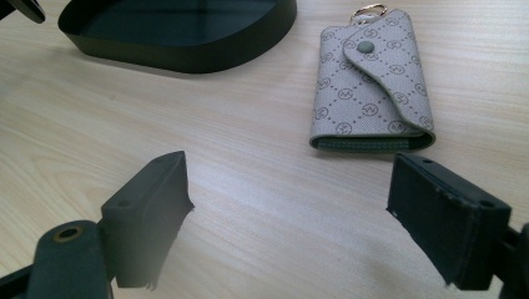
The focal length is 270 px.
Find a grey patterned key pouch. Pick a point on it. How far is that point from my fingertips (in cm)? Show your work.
Where the fingertips would meet: pixel (285, 165), depth: about 11.2 cm
Grey patterned key pouch: pixel (372, 118), depth: about 14.9 cm
Forward = object depth - fingertip depth = 14.9 - 11.2 = 3.7 cm
Right of the fingertips: about 5.1 cm
Down from the fingertips: about -2.3 cm
Total distance = sqrt(forward^2 + right^2 + down^2) = sqrt(3.7^2 + 5.1^2 + (-2.3)^2) = 6.7 cm
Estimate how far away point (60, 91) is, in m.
0.28
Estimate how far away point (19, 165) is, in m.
0.23
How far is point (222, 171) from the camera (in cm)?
17.8
